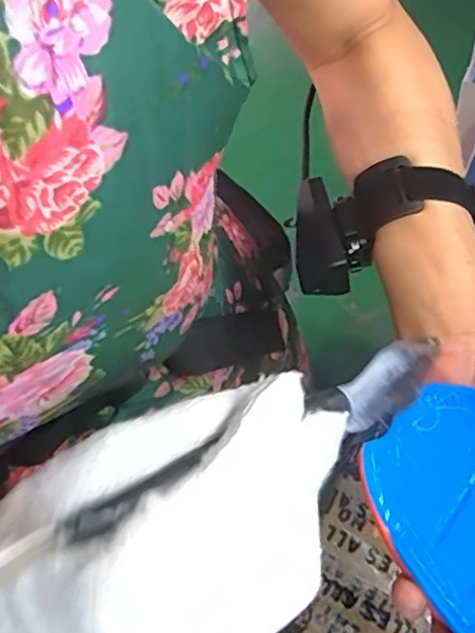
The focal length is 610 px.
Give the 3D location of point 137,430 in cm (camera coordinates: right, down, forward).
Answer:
(-3.4, 4.0, 22.3)

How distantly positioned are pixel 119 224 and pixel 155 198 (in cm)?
1.7

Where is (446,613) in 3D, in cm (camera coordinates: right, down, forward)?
(8.0, 11.3, 23.4)

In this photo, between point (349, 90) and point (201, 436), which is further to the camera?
point (349, 90)

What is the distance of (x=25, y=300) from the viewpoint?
0.19 m

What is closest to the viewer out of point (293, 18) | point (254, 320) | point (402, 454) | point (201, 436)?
point (201, 436)

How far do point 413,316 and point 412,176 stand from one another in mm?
78

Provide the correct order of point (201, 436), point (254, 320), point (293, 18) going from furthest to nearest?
point (254, 320) > point (293, 18) > point (201, 436)

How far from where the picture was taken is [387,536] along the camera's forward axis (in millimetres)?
256

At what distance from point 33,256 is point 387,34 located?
0.26 meters

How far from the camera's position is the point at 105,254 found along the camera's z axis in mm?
206

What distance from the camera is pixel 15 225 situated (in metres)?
0.17

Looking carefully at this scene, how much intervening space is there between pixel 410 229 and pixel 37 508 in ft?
0.72

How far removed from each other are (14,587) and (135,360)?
10.0 centimetres

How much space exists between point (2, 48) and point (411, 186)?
229mm

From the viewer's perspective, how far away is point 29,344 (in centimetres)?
21.3

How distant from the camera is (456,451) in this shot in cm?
26.2

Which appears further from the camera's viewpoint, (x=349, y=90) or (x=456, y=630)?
(x=349, y=90)

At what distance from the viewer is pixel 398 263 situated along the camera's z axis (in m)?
0.32

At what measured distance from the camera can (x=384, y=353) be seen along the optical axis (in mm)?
257

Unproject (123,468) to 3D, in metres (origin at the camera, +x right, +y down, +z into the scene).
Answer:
(-0.038, 0.051, 0.215)

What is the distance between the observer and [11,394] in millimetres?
232

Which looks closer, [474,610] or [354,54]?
[474,610]
